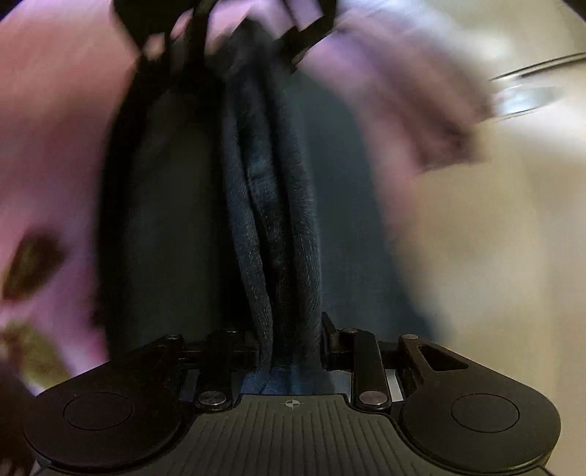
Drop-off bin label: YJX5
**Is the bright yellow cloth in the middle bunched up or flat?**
It's dark navy, not yellow; bunched up.

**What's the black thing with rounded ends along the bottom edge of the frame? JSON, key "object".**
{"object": "gripper fingers"}

**What is the depth value of pixel (248, 359)? Answer in metres.**
0.088 m.

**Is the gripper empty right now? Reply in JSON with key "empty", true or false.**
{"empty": false}

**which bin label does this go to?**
YJX5

